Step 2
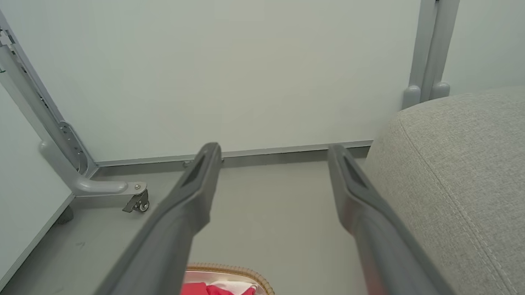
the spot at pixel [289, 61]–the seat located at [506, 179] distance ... 481 mm
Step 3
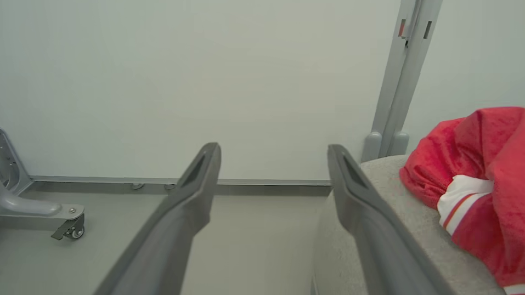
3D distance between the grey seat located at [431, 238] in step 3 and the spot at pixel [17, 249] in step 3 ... 879 mm
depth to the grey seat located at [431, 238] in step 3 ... 274 mm
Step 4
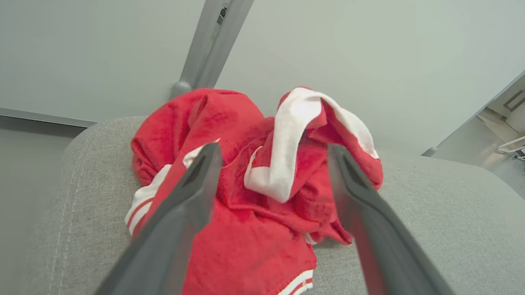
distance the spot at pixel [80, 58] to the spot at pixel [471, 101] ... 1153 mm
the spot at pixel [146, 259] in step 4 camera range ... 63 mm
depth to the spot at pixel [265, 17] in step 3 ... 528 mm
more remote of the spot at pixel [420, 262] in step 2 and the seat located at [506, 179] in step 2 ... the seat located at [506, 179] in step 2
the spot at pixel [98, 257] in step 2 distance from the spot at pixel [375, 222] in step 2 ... 789 mm
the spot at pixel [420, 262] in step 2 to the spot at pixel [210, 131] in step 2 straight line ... 737 mm
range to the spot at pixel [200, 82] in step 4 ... 593 mm
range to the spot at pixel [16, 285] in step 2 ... 646 mm
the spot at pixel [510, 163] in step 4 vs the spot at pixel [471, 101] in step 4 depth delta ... 1704 mm
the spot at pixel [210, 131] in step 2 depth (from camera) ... 772 mm
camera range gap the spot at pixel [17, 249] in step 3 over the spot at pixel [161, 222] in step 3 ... 578 mm
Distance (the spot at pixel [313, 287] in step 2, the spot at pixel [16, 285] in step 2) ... 711 mm
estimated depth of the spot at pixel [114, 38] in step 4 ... 476 mm
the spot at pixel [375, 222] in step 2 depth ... 73 mm
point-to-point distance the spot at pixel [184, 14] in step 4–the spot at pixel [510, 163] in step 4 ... 3421 mm
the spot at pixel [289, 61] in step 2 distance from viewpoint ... 634 mm
